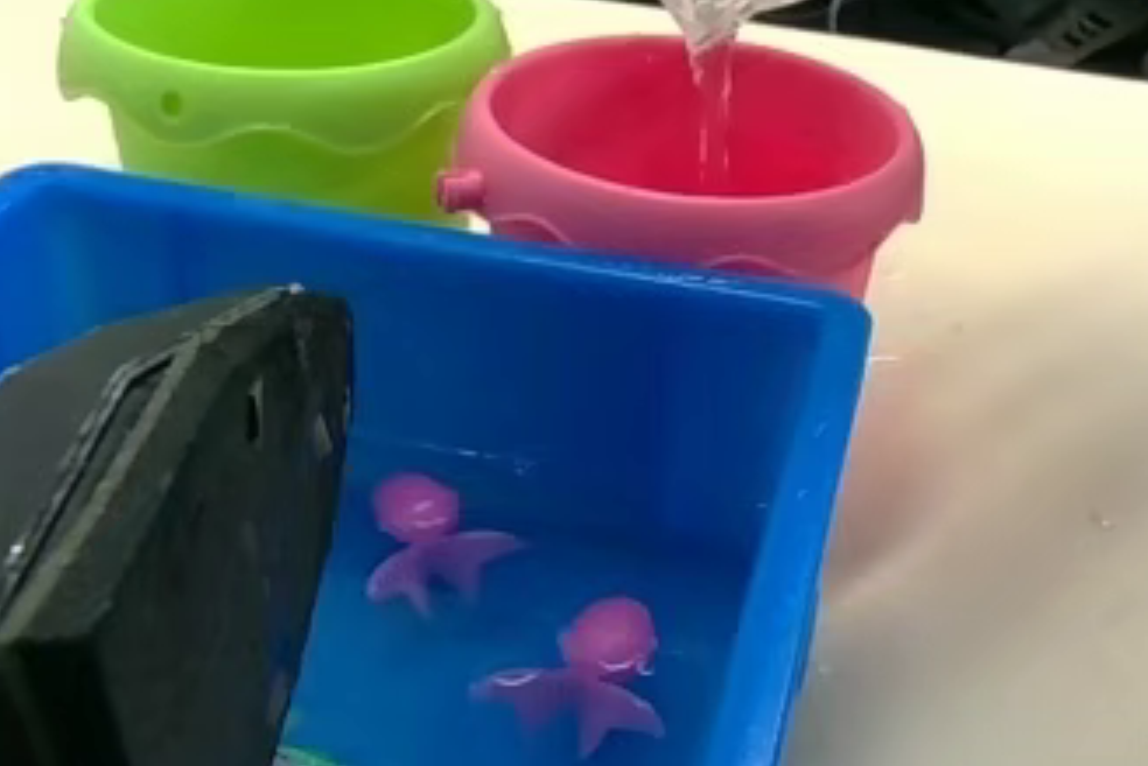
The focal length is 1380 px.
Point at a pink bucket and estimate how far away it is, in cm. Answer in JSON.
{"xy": [579, 138], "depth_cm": 37.0}
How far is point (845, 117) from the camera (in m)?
0.362
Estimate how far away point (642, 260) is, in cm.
29.4
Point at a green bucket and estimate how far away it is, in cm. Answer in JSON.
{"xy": [292, 96], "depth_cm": 33.0}
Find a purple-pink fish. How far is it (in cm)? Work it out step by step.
Position in the image: (414, 512)
Edges: (391, 596), (456, 505)
Size in the image = sqrt((456 - 391)^2 + (596 - 505)^2) = 112 px
Physical size ≈ 2.6 cm
Distance = focal length * physical size / size in the image = 1380 * 2.6 / 112 = 32.0 cm
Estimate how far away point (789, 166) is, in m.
0.373
